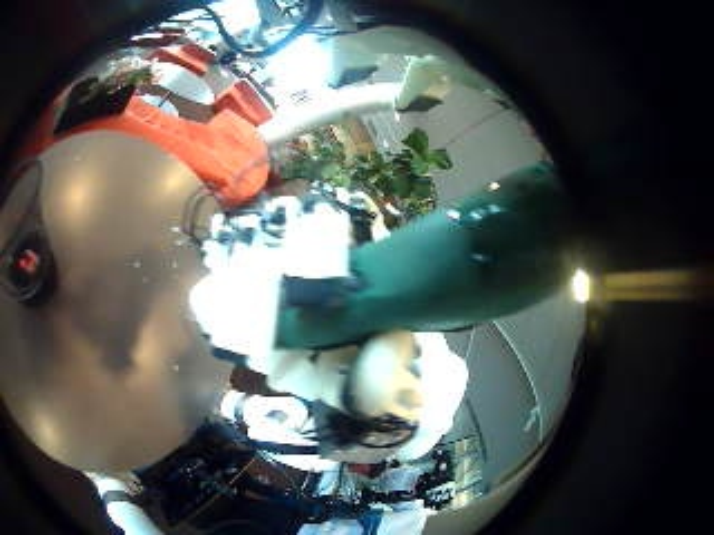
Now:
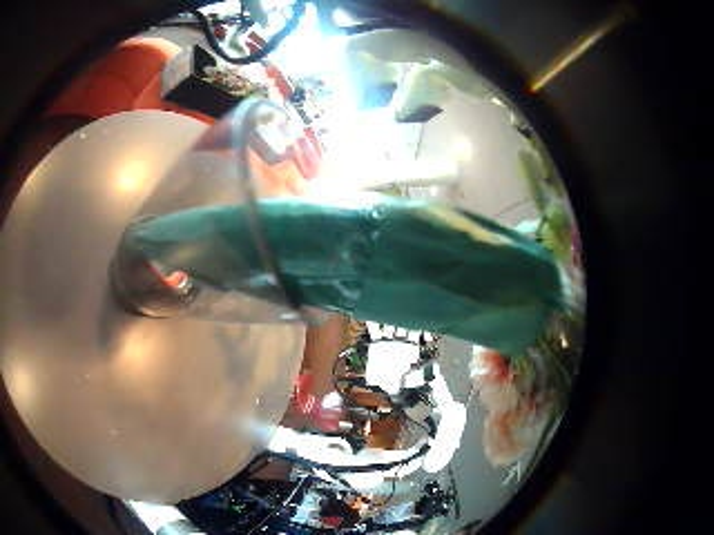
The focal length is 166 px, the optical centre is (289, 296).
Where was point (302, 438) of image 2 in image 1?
[247, 401]
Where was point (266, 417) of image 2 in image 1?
[198, 383]
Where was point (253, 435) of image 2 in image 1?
[183, 404]
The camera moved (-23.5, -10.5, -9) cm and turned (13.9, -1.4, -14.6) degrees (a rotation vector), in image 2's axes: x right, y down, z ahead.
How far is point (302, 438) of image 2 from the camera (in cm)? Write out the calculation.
In image 1: (247, 401)
Lens distortion: too large to triangulate
Depth by eye ≈ 43.5 cm
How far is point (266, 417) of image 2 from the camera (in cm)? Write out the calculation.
In image 1: (198, 383)
Lens distortion: too large to triangulate
Depth by eye ≈ 42.3 cm
